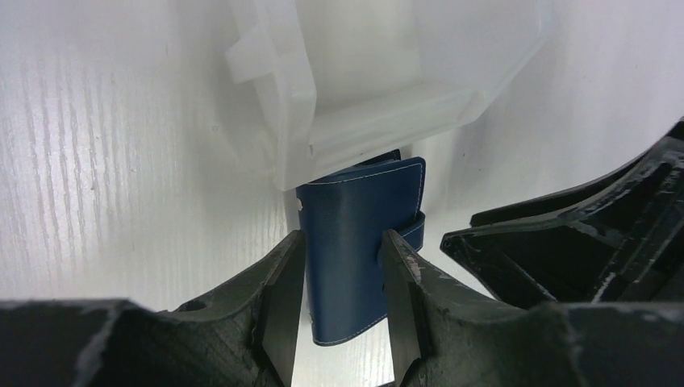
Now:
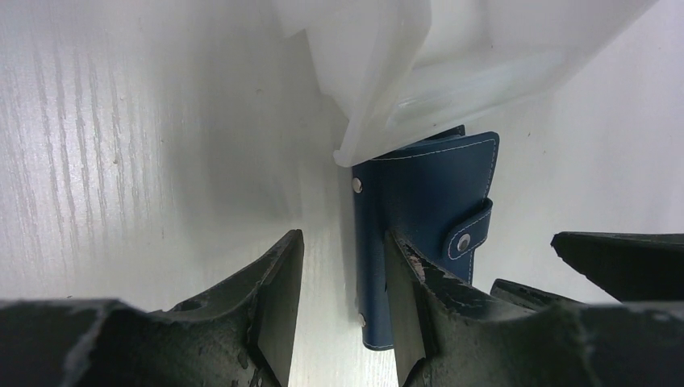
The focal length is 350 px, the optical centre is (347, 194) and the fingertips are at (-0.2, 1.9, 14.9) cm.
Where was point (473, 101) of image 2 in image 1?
[392, 134]
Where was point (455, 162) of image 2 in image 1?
[385, 184]
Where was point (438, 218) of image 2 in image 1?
[374, 231]
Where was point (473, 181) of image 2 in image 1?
[405, 199]
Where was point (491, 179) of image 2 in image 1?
[421, 197]
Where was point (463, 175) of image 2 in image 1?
[394, 194]
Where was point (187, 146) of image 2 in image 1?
[154, 174]
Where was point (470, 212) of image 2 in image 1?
[404, 225]
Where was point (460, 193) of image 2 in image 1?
[394, 209]
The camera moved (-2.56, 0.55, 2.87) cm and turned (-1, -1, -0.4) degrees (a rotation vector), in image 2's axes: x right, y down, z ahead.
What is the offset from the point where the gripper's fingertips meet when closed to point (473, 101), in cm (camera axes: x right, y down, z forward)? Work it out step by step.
Match in image 1: (392, 134)
Lens distortion: small
Corrected for the turn = (392, 134) rotated by (1, 1, 0.4) degrees = (399, 128)
Shift in x = 399 − 473 = -74 px
Pixels from centre = 399 − 347 = 52 px
Depth = (focal length × move right − pixels from centre × move ahead) / shift = (350 × (-2.56) − 52 × 2.87) / (-74) = (-896 − 149.24) / (-74) = -1045.24 / (-74) = 14.1 cm
Right of the camera = (x − centre x) × depth / focal length = (473 − 347) × 14.1 / 350 = 5.1 cm
Down from the camera = (y − centre y) × depth / focal length = (101 − 194) × 14.1 / 350 = -3.7 cm
Offset = (right, down, depth) − fingertips = (5.1, -3.7, 14.1) − (-0.2, 1.9, 14.9) = (5.3, -5.6, -0.8) cm
Would closing now pinch that exact spot? no
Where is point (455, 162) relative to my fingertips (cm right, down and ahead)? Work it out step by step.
Match in image 1: (385, 184)
Lens distortion: small
Corrected for the turn = (385, 184) rotated by (1, 1, 0.4) degrees = (391, 178)
Shift in x = 391 − 455 = -64 px
Pixels from centre = 391 − 347 = 44 px
Depth = (focal length × move right − pixels from centre × move ahead) / shift = (350 × (-2.56) − 44 × 2.87) / (-64) = (-896 − 126.28) / (-64) = -1022.28 / (-64) = 16.0 cm
Right of the camera = (x − centre x) × depth / focal length = (455 − 347) × 16.0 / 350 = 4.9 cm
Down from the camera = (y − centre y) × depth / focal length = (162 − 194) × 16.0 / 350 = -1.5 cm
Offset = (right, down, depth) − fingertips = (4.9, -1.5, 16.0) − (-0.2, 1.9, 14.9) = (5.1, -3.4, 1.1) cm
Would closing now pinch that exact spot? no
